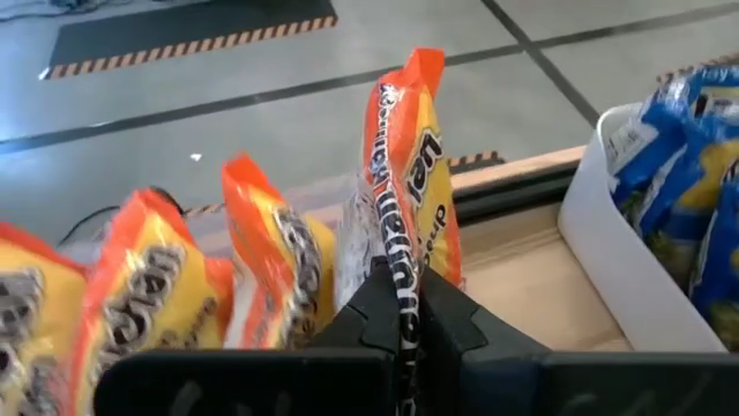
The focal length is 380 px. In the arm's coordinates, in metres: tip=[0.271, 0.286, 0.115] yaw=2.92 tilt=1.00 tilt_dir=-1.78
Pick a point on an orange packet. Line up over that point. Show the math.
Orange packet: pixel (407, 173)
Going straight down, the gripper lands at: (406, 276)
Offset right in the image ≈ 0.001 m
Offset up in the image ≈ 0.026 m
Image right, in the arm's axes = (cos(yaw), sin(yaw)) = (cos(2.92), sin(2.92)) = (-0.976, 0.220)
Image up, in the arm's axes = (-sin(yaw), cos(yaw)) = (-0.220, -0.976)
Move = offset right × image right + offset up × image up = 0.001 × (-0.976, 0.220) + 0.026 × (-0.220, -0.976) = (-0.007, -0.025) m
New position = tip + move = (0.271, 0.286) + (-0.007, -0.025) = (0.264, 0.261) m
Length of the move = √((-0.007)² + (-0.025)²) = 0.026 m
Lined up to begin with (within 0.02 m)? 0.026 ≥ 0.02, so no
